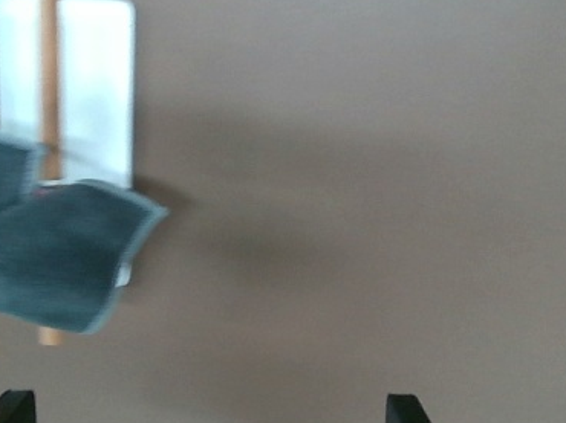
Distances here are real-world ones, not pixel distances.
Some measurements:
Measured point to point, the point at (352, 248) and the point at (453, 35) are 18.8 cm apart.
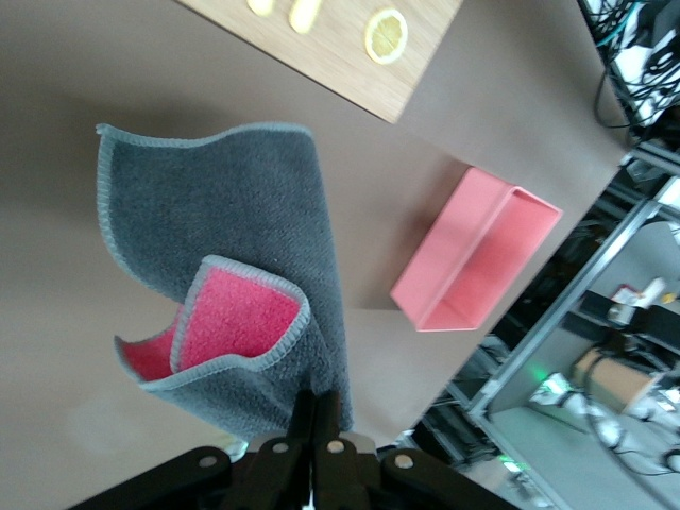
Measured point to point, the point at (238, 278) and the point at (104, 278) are 39.6 cm apart.
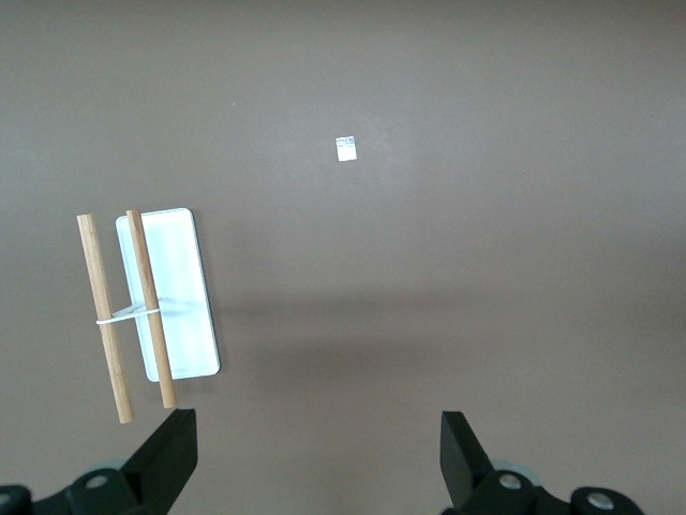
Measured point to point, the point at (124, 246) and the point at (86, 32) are 28.4 cm apart.
